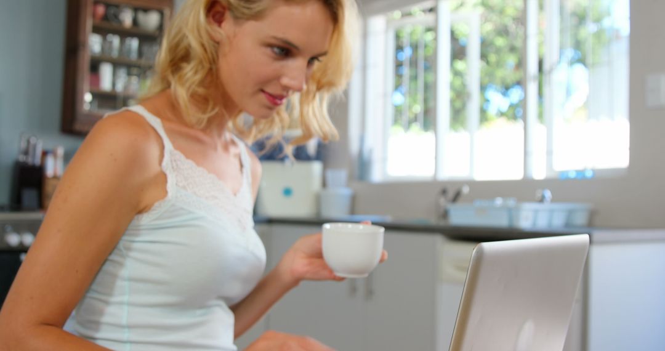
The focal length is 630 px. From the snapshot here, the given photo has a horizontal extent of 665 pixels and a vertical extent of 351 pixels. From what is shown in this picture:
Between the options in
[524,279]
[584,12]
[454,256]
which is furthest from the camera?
[584,12]

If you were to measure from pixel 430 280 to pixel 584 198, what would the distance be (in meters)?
0.77

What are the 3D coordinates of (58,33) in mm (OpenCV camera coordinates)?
(-1487, -769, 3396)

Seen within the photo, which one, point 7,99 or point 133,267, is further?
point 7,99

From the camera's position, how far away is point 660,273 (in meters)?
2.08

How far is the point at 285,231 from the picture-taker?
10.2ft

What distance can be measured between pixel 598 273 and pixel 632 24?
1.12 metres

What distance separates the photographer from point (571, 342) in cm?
189

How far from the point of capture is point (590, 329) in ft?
6.16

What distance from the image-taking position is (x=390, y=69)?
151 inches

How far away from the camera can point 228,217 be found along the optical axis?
1.13 metres

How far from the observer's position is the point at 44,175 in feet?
10.4

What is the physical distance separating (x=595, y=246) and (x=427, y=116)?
5.76 feet

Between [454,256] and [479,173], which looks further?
[479,173]

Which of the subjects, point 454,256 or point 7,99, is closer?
point 454,256

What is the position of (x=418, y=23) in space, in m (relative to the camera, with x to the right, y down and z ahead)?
(0.50, -0.89, 3.65)

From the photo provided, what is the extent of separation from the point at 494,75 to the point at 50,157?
7.57 ft

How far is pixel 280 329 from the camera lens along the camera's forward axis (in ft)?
10.2

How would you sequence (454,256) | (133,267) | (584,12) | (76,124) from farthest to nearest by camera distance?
(76,124)
(584,12)
(454,256)
(133,267)

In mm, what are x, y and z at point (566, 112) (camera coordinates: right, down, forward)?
(1058, -283, 2836)

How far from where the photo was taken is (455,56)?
11.3 ft

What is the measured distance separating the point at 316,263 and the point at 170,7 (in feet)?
9.13
